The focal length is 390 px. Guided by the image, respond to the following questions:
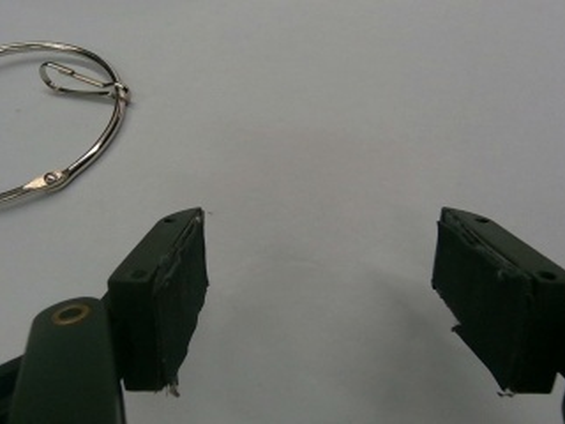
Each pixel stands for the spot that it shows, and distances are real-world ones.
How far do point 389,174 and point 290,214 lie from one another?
4.1 centimetres

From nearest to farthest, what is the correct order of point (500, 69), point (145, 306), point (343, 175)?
1. point (145, 306)
2. point (343, 175)
3. point (500, 69)

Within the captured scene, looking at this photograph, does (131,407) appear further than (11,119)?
No

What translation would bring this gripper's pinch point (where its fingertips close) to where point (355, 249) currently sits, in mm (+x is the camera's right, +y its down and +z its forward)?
(14, 6, 16)

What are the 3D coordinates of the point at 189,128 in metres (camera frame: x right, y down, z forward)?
(-0.037, -0.034, 0.156)

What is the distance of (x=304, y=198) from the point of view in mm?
138

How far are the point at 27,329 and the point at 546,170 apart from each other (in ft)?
0.613

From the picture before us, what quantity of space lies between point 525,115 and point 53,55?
21.3cm

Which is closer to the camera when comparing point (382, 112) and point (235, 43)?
point (382, 112)

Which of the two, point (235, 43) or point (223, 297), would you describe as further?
point (235, 43)

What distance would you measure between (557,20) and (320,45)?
123 mm

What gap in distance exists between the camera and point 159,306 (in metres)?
0.062

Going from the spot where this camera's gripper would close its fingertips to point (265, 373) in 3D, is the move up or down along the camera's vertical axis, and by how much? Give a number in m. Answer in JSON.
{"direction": "down", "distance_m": 0.039}

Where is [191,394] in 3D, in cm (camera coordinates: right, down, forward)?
(-2.5, 5.0, 10.6)

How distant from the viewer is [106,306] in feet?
0.204

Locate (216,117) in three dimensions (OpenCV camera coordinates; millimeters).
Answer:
(-27, -39, 159)

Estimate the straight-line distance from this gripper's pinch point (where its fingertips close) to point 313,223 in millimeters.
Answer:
21

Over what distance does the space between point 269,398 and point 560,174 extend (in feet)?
0.438

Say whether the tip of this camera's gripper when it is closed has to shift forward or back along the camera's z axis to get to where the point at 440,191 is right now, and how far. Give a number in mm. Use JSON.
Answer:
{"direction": "forward", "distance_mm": 27}

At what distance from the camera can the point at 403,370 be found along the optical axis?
109 millimetres

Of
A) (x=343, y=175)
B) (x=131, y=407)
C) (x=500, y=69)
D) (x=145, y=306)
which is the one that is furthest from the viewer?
(x=500, y=69)

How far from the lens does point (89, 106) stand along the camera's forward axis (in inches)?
6.40

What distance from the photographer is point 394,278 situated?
0.404 ft

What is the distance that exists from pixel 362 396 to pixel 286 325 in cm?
2.9

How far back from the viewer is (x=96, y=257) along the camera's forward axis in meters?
0.127

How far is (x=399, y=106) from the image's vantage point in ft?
0.531

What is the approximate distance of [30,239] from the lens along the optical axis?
13.1 cm
